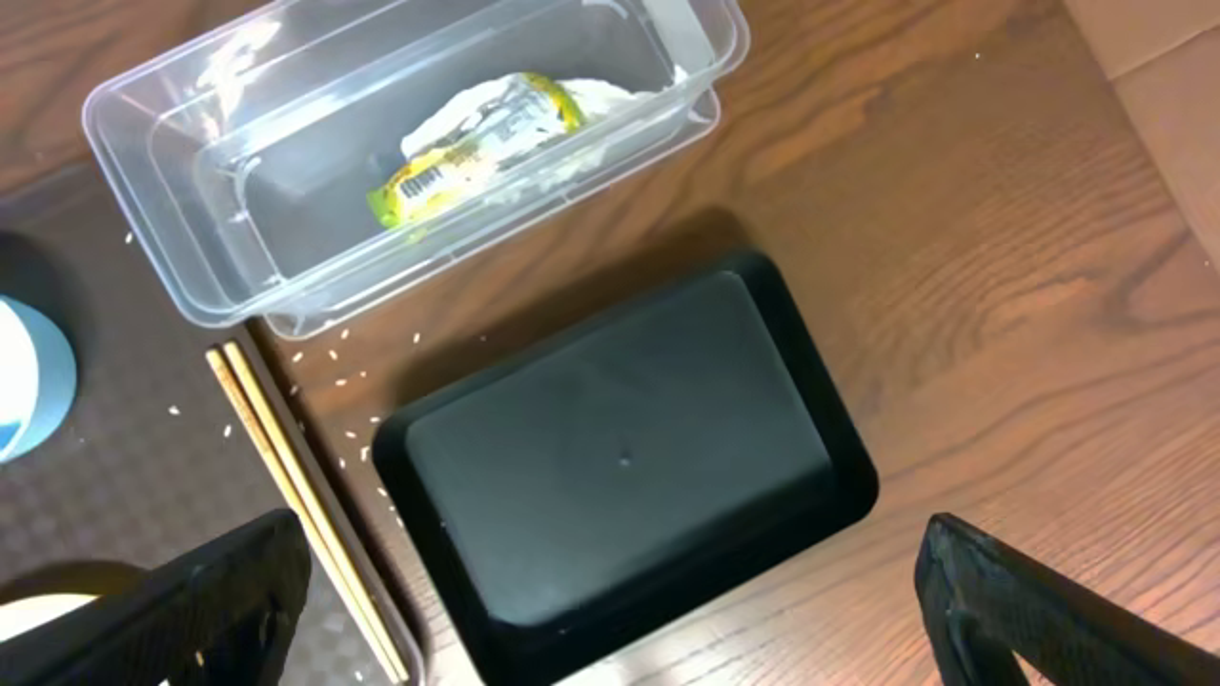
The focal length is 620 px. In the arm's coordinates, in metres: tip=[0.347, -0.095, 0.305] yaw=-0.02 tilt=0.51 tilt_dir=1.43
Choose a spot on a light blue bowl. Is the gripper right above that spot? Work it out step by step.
Light blue bowl: pixel (35, 351)
Spot straight below the gripper: (573, 432)
Offset right in the image ≈ -0.304 m
Offset up in the image ≈ 0.045 m
Image right, in the arm's axes = (cos(yaw), sin(yaw)) = (cos(-0.02), sin(-0.02)) = (1.000, -0.020)
Image up, in the arm's axes = (-sin(yaw), cos(yaw)) = (0.020, 1.000)
Move = offset right × image right + offset up × image up = -0.304 × (1.000, -0.020) + 0.045 × (0.020, 1.000) = (-0.303, 0.051) m
Target = tip + move = (0.347, -0.095) + (-0.303, 0.051) = (0.044, -0.044) m
Length of the move = √((-0.303)² + 0.051²) = 0.307 m
Lined up (within 0.02 m)? 0.307 ≥ 0.02, so no
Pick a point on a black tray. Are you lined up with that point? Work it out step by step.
Black tray: pixel (637, 464)
Spot straight below the gripper: (573, 432)
Offset right in the image ≈ 0.042 m
Offset up in the image ≈ -0.020 m
Image right, in the arm's axes = (cos(yaw), sin(yaw)) = (cos(-0.02), sin(-0.02)) = (1.000, -0.020)
Image up, in the arm's axes = (-sin(yaw), cos(yaw)) = (0.020, 1.000)
Move = offset right × image right + offset up × image up = 0.042 × (1.000, -0.020) + (-0.020) × (0.020, 1.000) = (0.042, -0.021) m
Target = tip + move = (0.347, -0.095) + (0.042, -0.021) = (0.389, -0.116) m
Length of the move = √(0.042² + (-0.021)²) = 0.047 m
Lined up (within 0.02 m)? 0.047 ≥ 0.02, so no
